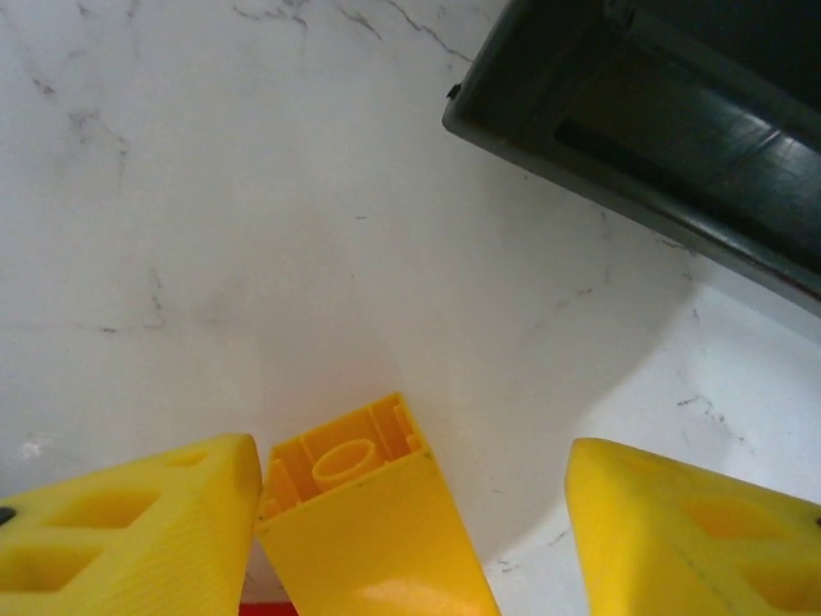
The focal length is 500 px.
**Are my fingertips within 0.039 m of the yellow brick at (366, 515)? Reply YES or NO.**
YES

